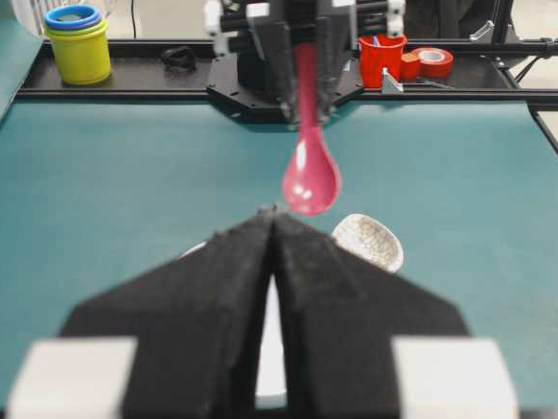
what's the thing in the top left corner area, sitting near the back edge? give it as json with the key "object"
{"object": "yellow and blue stacked cups or buckets"}
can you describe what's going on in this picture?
a robot gripper across the table is holding a pink spoon-like utensil over a teal tabletop, seen from above another dark gripper. a small pale round item and a partly hidden white object sit on the table. some colourful cups and a roll of tape are along the back edge.
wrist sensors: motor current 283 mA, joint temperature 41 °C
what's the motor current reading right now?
283 mA
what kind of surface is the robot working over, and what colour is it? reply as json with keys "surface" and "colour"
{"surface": "tabletop", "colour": "teal"}
Is the spot at column 477, row 130 or is the spot at column 533, row 262 the farther one from the camera?
the spot at column 477, row 130
